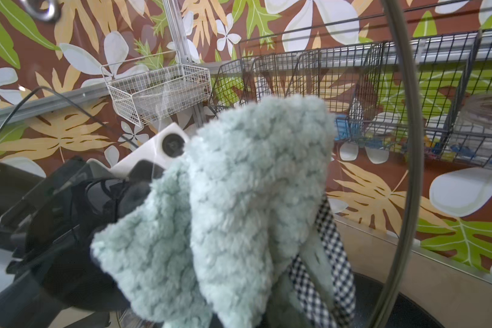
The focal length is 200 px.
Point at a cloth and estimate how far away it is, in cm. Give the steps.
Pixel: (196, 255)
Endpoints: (145, 318), (334, 127)
Size in pixels = sqrt((334 - 145)^2 + (318 - 127)^2) = 269 px
Actual size: about 9.1 cm
Distance = focal length * actual size / size in pixels = 200 * 9.1 / 269 = 6.8 cm
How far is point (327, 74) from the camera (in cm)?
45.2
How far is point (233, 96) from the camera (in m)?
0.68
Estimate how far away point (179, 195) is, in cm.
7.5
